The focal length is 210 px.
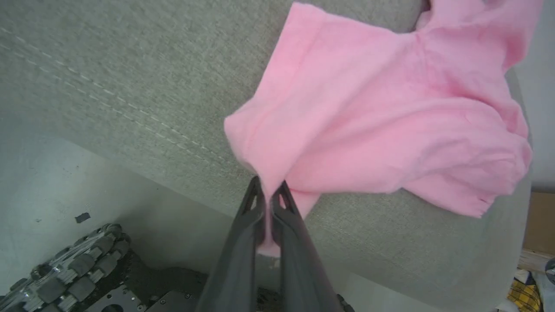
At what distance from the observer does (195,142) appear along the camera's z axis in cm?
13.8

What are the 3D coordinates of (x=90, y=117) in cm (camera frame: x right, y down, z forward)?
(-10.5, -2.0, 11.8)

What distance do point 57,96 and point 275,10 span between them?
0.14m

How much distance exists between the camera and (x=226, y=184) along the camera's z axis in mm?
150

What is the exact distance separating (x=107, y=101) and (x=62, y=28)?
4.1cm

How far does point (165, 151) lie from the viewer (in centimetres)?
13.3

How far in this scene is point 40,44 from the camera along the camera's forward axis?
102 millimetres

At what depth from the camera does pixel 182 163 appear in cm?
13.8

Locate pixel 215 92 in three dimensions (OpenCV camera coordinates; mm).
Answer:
(-38, -37, 135)

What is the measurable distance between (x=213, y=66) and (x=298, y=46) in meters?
0.05

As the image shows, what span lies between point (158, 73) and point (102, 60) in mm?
29

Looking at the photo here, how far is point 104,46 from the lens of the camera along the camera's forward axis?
0.11 m

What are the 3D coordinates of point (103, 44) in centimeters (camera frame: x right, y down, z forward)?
(-9.3, -5.9, 11.2)

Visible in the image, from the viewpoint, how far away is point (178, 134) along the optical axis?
0.13 meters

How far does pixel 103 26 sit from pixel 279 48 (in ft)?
0.32

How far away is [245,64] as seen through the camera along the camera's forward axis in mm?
137

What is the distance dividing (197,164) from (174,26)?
84mm

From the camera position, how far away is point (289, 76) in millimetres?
131
